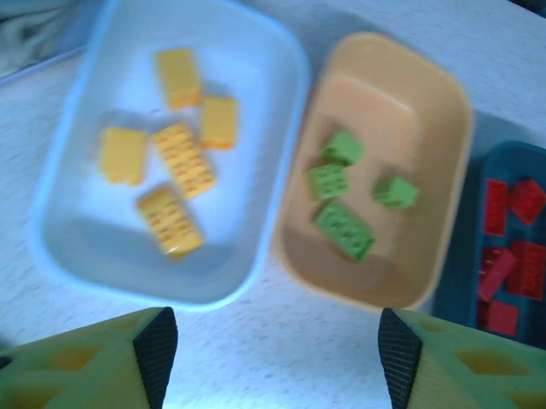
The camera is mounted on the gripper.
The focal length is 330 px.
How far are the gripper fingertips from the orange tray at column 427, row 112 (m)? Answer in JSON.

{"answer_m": 0.342}

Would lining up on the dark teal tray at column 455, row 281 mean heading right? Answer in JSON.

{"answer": true}

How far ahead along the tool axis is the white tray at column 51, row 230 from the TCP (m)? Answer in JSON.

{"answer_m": 0.118}

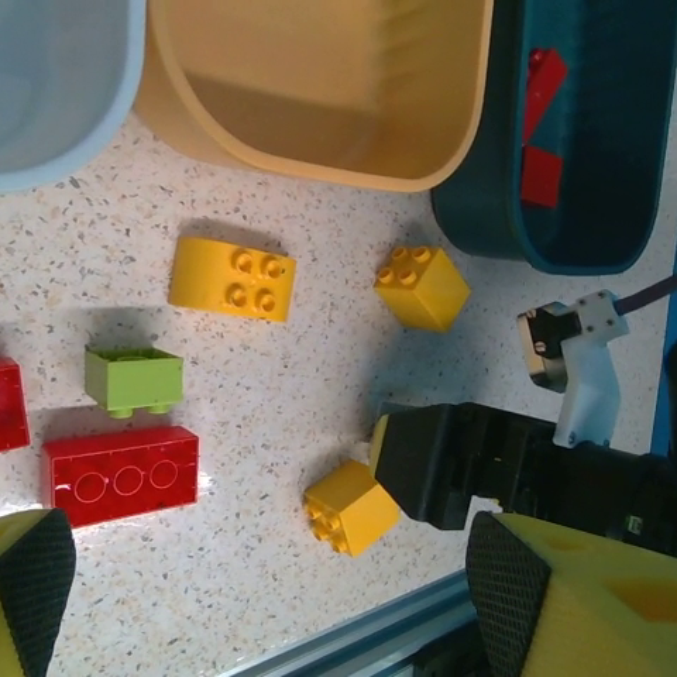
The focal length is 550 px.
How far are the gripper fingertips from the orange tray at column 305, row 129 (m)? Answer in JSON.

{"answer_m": 0.232}

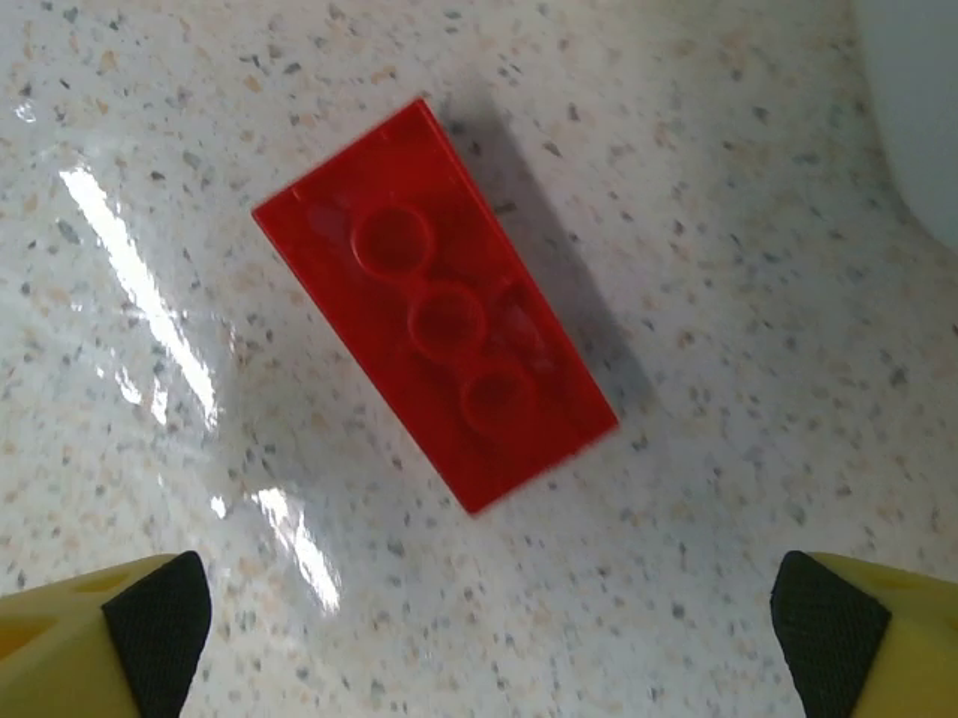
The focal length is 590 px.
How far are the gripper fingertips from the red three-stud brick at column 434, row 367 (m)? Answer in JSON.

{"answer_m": 0.036}

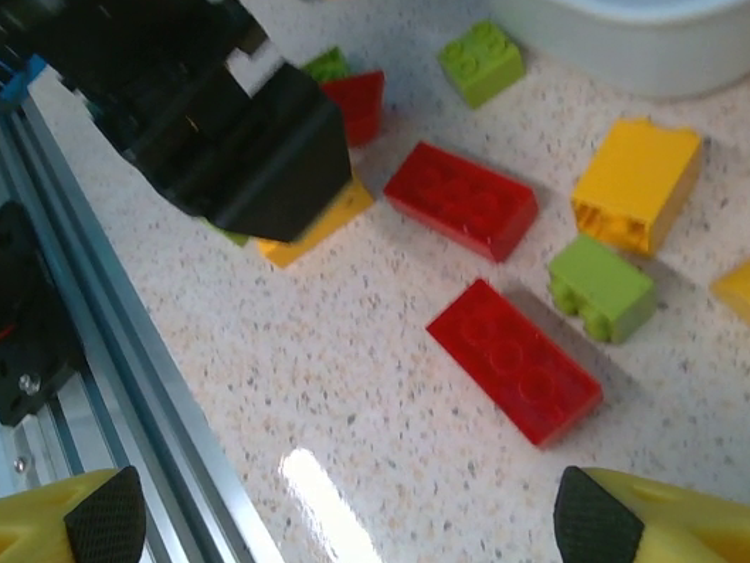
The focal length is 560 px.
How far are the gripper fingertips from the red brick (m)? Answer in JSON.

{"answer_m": 0.133}

